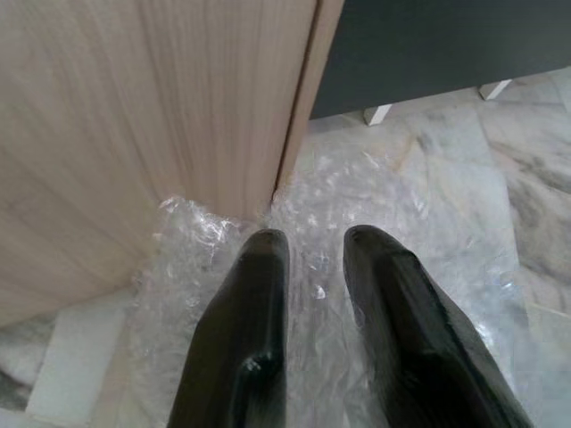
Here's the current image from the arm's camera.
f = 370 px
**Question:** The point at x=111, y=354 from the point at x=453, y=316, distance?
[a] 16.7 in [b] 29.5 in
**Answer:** b

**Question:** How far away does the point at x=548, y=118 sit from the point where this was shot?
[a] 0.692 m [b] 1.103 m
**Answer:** b

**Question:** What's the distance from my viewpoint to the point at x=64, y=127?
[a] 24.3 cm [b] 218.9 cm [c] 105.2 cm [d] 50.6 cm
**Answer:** a

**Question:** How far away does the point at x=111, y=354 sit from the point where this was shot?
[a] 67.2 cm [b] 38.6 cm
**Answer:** a

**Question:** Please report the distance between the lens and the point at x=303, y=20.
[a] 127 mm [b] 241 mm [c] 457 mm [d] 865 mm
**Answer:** b

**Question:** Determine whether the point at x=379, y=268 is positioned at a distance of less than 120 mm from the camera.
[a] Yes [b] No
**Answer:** a

